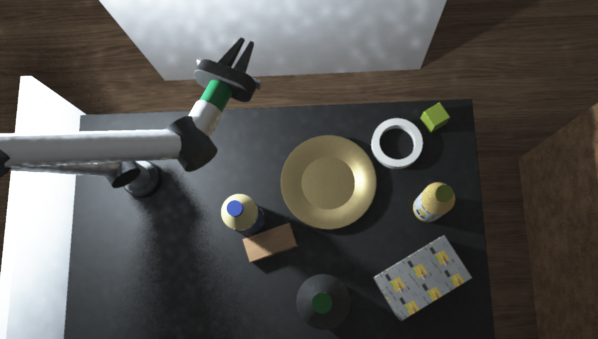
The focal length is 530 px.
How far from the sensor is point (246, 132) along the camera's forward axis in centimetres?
117.9

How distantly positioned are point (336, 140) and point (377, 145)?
0.293 feet

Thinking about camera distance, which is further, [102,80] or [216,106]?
[102,80]

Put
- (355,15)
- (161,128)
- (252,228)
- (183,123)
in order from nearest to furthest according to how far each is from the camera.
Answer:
1. (183,123)
2. (252,228)
3. (161,128)
4. (355,15)

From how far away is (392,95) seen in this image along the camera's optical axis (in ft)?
6.071

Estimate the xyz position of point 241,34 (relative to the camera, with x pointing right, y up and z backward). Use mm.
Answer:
(-172, 402, -1588)

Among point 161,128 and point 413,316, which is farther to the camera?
point 161,128

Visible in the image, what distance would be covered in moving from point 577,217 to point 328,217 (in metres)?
0.695

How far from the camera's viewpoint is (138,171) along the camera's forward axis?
102.7 centimetres

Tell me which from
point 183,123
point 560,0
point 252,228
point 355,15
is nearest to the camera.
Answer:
point 183,123

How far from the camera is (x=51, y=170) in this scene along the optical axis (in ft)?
2.753

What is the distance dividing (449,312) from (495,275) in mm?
710

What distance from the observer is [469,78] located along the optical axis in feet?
6.053

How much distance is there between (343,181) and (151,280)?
45.5cm

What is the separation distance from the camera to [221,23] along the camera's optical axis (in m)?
1.518

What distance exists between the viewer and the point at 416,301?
1.017 meters

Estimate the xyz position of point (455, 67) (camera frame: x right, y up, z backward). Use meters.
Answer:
(0.548, 0.356, -1.857)

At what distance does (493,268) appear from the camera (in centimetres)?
170.2

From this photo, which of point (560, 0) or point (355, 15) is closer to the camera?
point (355, 15)

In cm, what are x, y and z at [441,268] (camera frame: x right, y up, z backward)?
(27.6, -19.1, -102.7)

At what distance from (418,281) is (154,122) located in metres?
0.666

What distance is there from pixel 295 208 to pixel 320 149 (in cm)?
14.1

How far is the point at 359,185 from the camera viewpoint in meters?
1.128
